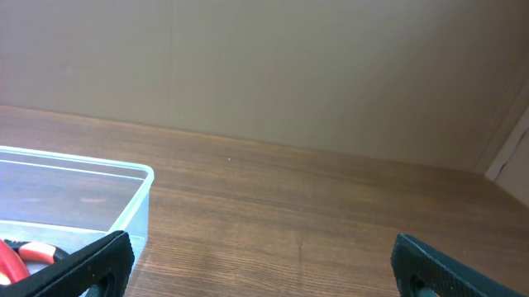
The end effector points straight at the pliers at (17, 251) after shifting 25 cm left and 14 cm down.
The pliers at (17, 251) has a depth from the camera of 27 cm.
